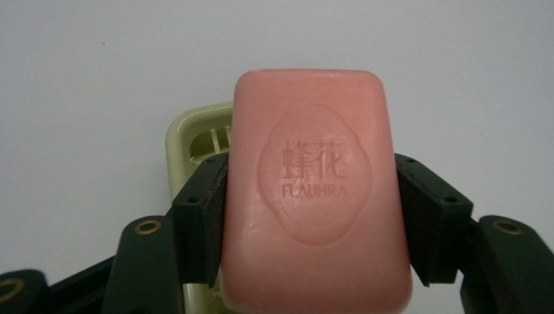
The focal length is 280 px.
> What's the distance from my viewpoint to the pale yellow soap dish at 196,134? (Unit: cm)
16.0 centimeters
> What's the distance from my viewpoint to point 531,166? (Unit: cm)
18.7 centimeters
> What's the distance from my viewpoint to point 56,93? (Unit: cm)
19.7 centimeters
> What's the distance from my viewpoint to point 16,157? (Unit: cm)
17.3 centimeters
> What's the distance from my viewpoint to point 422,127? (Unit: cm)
19.8 centimeters
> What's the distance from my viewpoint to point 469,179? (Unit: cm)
18.1 centimeters
